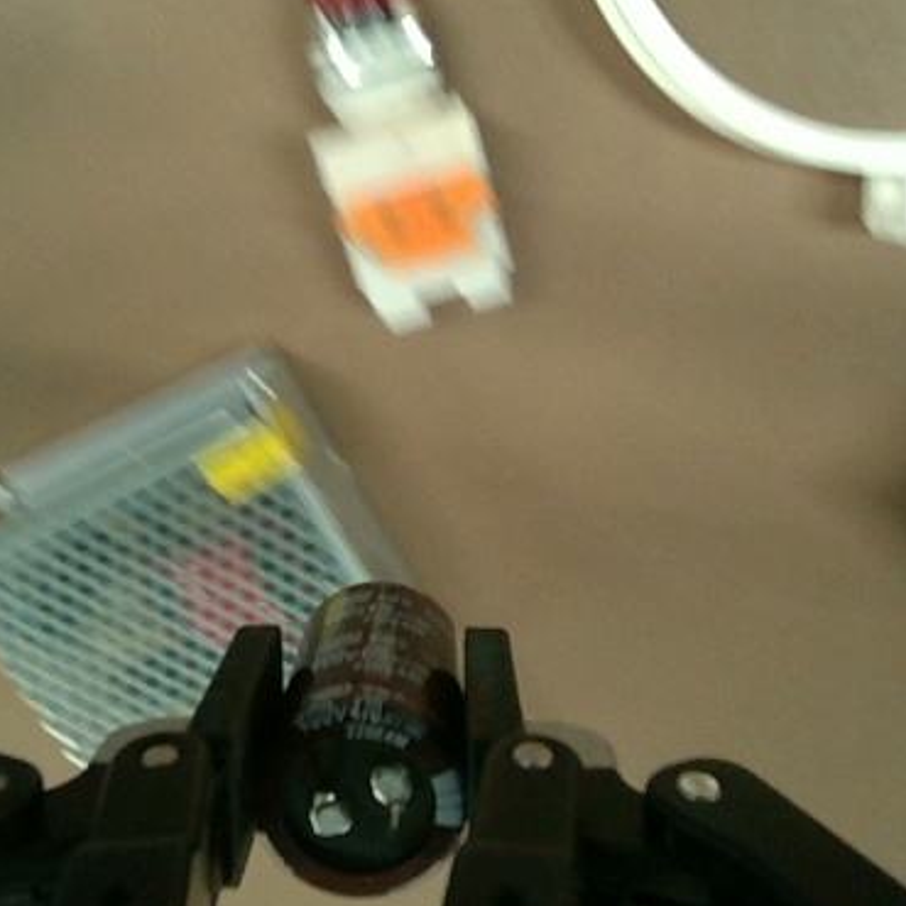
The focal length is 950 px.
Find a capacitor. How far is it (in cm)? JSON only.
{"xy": [368, 703], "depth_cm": 13.2}
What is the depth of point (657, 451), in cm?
27.1
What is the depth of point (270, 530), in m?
0.234
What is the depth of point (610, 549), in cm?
28.1
